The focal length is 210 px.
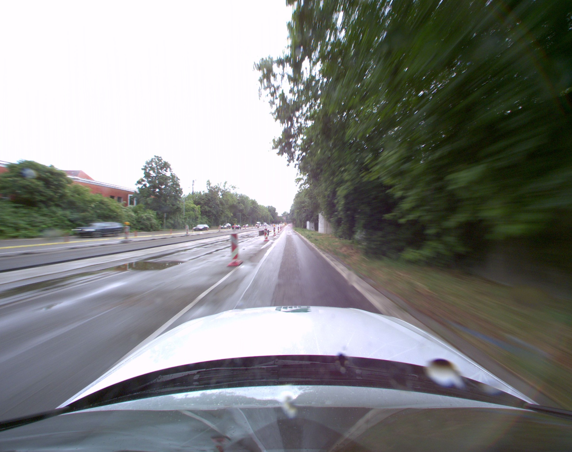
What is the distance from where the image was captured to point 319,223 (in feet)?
129

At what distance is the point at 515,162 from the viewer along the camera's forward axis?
12.5 feet

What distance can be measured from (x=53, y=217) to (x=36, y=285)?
27180 millimetres

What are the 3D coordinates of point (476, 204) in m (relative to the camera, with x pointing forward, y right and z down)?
(4.51, 3.92, -0.42)

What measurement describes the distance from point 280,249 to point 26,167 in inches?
1240

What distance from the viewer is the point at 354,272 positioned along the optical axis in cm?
612

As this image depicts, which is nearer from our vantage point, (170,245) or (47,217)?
(170,245)

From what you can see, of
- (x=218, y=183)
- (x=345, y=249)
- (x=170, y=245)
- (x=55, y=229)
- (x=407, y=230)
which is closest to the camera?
(x=407, y=230)

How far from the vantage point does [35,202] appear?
24544 millimetres

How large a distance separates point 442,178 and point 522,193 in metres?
2.11

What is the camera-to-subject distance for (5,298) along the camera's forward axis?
178 inches

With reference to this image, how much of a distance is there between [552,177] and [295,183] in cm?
3574

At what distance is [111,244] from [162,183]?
1189 inches

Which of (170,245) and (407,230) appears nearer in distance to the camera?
(407,230)

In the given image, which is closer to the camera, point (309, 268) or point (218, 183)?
point (309, 268)

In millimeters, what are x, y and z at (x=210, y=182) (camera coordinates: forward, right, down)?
(75007, -27844, -14718)

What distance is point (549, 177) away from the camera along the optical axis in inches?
100

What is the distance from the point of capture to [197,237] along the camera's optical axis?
23570mm

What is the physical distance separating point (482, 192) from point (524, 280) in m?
2.82

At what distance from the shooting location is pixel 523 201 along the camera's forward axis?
335cm

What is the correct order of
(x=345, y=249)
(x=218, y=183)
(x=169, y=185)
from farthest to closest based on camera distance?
(x=218, y=183)
(x=169, y=185)
(x=345, y=249)

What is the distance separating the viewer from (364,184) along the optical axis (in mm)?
7991

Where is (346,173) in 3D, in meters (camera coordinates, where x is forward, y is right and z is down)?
(9.41, 2.48, -2.24)
